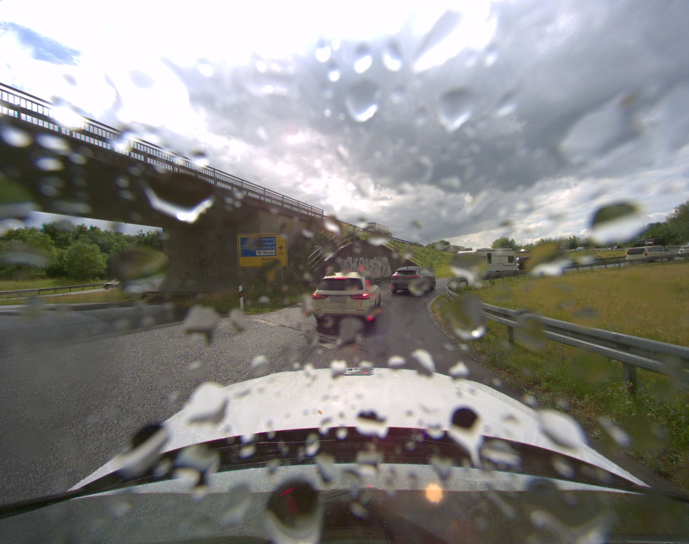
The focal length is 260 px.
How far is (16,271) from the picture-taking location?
40618 mm

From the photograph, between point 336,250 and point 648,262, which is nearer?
point 336,250

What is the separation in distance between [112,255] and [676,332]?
75.0 meters

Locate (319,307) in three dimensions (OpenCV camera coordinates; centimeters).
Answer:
(-80, 100, 702)

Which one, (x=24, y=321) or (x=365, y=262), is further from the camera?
(x=365, y=262)

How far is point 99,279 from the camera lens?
162 feet

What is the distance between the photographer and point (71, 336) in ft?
21.6

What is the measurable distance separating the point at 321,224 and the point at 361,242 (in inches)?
219

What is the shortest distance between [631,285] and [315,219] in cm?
2303

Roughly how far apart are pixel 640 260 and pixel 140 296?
47.0 metres

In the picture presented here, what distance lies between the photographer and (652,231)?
67.2 metres

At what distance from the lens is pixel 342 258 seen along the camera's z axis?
20225mm

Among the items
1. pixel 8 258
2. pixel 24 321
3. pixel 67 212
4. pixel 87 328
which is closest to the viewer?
pixel 87 328

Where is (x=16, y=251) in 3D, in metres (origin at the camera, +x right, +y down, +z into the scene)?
(-54.65, -3.16, 42.35)

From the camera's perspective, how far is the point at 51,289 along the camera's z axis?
31.4 m

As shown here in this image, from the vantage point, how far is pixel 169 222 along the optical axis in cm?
1931

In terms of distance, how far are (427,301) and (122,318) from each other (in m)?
12.0

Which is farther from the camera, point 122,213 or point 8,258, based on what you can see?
point 8,258

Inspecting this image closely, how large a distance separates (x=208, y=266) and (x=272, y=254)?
10.3 m

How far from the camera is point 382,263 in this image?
24.1 metres

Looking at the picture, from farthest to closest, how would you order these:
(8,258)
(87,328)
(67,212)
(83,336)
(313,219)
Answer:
(8,258) > (313,219) > (67,212) > (87,328) > (83,336)

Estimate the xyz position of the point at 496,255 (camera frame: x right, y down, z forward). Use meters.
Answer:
(13.55, -1.35, 23.67)

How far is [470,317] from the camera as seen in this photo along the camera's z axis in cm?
742
